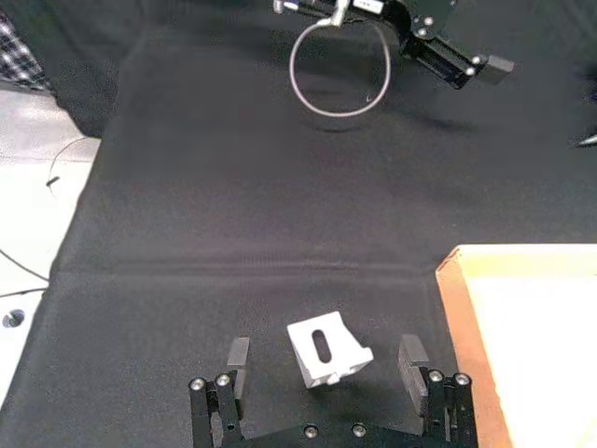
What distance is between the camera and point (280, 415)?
0.702 feet

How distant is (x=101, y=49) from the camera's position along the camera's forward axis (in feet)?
2.64

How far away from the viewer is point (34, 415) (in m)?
0.20

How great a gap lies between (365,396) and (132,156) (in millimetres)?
253

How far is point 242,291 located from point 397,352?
110 mm

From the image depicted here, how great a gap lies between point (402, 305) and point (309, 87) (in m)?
0.23

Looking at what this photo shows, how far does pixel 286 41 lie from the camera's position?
399 millimetres

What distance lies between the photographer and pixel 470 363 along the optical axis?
22.2 centimetres

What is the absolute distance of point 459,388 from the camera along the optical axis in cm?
12.9

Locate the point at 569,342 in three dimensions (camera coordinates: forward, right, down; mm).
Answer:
(251, 187, 81)

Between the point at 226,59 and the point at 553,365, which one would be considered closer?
the point at 553,365

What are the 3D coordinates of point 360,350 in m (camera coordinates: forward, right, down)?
(0.214, 0.037, 0.073)

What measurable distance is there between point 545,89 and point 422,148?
0.19 metres

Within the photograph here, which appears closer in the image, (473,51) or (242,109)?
(473,51)

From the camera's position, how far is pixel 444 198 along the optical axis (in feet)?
1.01

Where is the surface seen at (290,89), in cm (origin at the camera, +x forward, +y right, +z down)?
(36.0, -0.7, -13.3)

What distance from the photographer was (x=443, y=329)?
0.816 feet

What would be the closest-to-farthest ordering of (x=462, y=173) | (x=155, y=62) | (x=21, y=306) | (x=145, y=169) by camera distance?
(x=145, y=169), (x=462, y=173), (x=155, y=62), (x=21, y=306)

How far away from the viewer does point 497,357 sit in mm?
241

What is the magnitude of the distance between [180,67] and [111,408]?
0.30m

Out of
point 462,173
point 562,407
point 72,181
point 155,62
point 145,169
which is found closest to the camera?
point 562,407

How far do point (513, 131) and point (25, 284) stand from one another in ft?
3.89

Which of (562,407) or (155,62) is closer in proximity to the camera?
(562,407)
